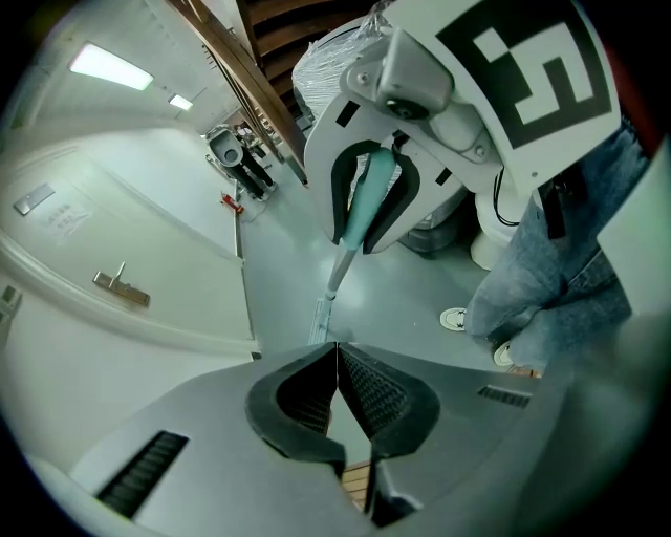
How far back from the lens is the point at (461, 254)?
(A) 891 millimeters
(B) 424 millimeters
A
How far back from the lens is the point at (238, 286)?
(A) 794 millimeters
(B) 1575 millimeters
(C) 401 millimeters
B
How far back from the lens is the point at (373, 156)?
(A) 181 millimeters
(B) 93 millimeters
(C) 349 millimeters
B
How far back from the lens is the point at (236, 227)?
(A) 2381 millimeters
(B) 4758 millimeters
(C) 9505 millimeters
A
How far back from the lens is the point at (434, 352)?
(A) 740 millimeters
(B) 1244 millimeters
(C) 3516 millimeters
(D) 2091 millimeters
A
